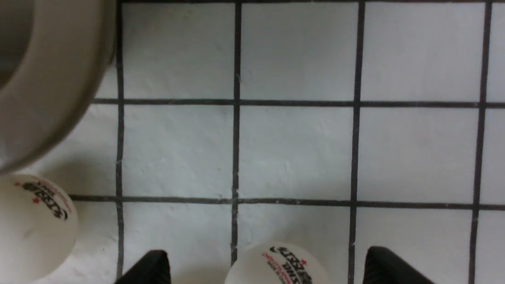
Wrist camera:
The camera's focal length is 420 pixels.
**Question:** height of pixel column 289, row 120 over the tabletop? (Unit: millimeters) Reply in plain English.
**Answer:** Its height is 0 mm.

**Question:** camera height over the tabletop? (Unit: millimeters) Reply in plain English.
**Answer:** The camera is at 169 mm.

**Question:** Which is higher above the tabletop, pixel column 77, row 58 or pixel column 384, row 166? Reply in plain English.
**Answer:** It's pixel column 77, row 58.

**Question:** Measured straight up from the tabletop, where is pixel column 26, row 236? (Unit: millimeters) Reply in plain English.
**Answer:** Its height is 33 mm.

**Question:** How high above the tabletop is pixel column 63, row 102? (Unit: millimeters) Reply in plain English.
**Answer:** Its height is 87 mm.

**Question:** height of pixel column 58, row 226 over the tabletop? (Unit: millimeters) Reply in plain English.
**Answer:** It's 25 mm up.

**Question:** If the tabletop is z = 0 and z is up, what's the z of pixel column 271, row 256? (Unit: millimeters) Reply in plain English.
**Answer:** It's 26 mm up.

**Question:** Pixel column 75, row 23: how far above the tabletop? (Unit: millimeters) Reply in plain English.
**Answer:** It's 87 mm up.

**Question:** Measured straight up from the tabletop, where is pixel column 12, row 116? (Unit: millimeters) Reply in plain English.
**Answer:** Its height is 87 mm.

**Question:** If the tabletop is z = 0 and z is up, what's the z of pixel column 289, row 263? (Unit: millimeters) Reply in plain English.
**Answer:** It's 28 mm up.

